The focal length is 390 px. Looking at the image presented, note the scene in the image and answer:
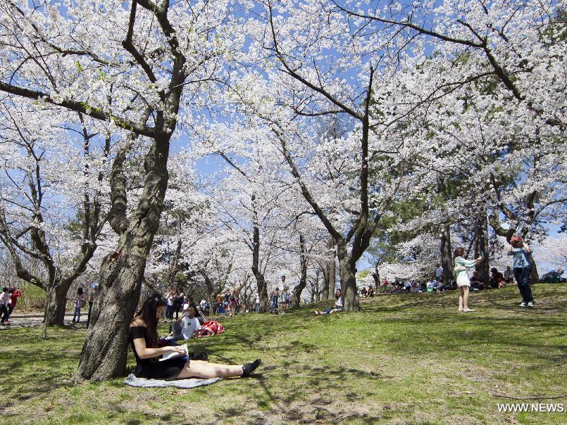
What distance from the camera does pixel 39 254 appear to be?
12663mm

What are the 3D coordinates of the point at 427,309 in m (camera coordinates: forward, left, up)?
(11.02, -4.06, -2.73)

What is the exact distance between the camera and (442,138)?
14.0m

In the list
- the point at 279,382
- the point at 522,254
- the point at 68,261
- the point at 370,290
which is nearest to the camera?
the point at 279,382

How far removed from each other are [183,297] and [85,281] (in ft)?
55.7

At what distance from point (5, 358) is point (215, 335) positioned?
404 cm

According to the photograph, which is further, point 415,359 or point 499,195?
point 499,195

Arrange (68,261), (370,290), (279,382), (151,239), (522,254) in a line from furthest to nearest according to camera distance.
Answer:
(370,290) → (68,261) → (522,254) → (151,239) → (279,382)

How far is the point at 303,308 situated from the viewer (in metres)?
18.2

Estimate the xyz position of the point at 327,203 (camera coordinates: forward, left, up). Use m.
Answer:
(15.91, -1.78, 0.39)

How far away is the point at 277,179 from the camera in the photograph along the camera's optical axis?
16.6 meters

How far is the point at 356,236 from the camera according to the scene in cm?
1050

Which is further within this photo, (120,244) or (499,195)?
(499,195)

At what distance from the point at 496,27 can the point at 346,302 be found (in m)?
7.53

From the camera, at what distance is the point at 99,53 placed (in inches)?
307

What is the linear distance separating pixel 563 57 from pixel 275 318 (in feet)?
38.5

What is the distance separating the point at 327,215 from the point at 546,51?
9.44 meters

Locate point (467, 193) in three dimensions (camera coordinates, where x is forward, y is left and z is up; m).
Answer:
(16.72, -7.90, 0.80)

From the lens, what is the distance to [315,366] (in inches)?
214

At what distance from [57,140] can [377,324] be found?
1242cm

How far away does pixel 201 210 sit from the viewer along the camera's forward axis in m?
21.3

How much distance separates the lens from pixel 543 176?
13433 mm
